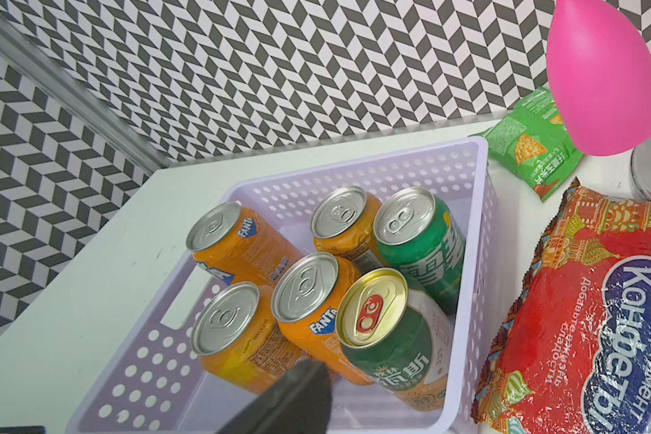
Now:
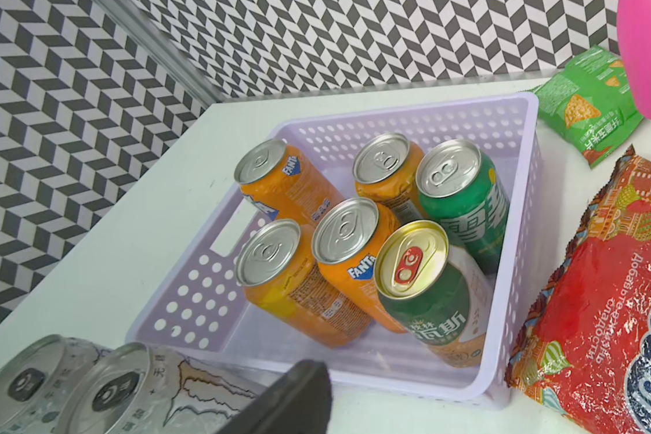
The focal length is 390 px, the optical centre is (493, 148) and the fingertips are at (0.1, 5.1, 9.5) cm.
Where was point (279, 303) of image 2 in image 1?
[239, 368]
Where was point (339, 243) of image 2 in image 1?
[300, 300]
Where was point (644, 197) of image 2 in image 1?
[589, 224]
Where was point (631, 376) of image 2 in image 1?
[587, 394]
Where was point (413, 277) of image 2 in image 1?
[375, 324]
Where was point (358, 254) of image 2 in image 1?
[319, 309]
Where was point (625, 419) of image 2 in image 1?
out of view
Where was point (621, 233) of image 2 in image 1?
[571, 260]
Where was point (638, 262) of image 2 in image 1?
[586, 285]
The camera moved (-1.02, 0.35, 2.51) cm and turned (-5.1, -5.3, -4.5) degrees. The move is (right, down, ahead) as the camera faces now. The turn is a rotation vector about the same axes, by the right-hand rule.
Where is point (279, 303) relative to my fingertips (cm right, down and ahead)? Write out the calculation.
Same point in image 1: (239, 368)
Lens distortion: small
Corrected for the turn = (239, 368) rotated by (5.1, 5.3, 4.5) degrees = (283, 297)
Shift in y = 297 - 303 = -6 px, too small to triangulate
Depth ≈ 29.7 cm
Right of the camera ≈ -16.4 cm
Down from the camera ≈ 11.1 cm
From the fingertips = (right, down, depth) - fingertips = (-16.4, 11.1, 29.7) - (0.1, 5.1, 9.5) = (-16.5, 6.0, 20.2) cm
Between the fingers? no
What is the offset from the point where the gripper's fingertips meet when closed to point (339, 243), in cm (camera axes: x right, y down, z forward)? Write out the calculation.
Same point in image 1: (300, 300)
Lens distortion: small
Corrected for the turn = (300, 300) rotated by (5.1, 5.3, 4.5) degrees = (339, 243)
Shift in x = 339 - 339 = 0 px, too small to triangulate
Depth ≈ 28.4 cm
Right of the camera ≈ -11.3 cm
Down from the camera ≈ 6.6 cm
From the fingertips = (right, down, depth) - fingertips = (-11.3, 6.6, 28.4) - (0.1, 5.1, 9.5) = (-11.4, 1.5, 18.9) cm
Between the fingers? no
